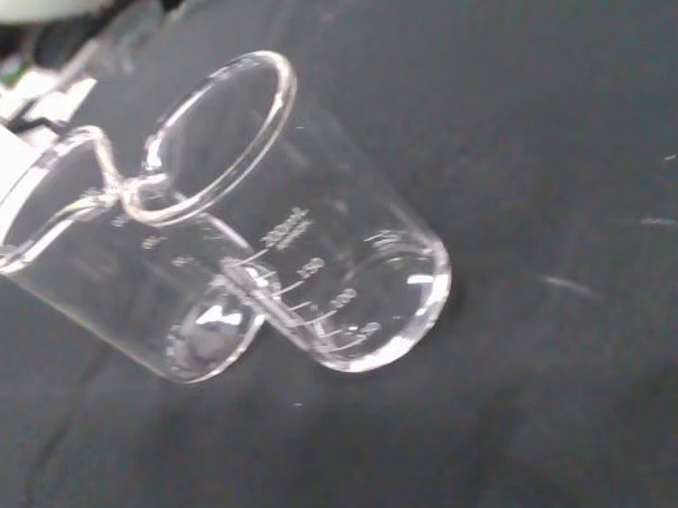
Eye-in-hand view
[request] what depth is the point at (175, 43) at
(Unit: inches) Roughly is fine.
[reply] 24
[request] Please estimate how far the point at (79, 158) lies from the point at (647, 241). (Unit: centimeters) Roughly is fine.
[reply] 22
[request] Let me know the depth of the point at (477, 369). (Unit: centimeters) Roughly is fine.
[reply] 25
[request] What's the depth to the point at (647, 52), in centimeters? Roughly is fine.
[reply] 29
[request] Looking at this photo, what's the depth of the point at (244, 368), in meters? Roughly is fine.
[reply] 0.32
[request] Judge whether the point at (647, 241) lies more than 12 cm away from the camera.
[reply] Yes.
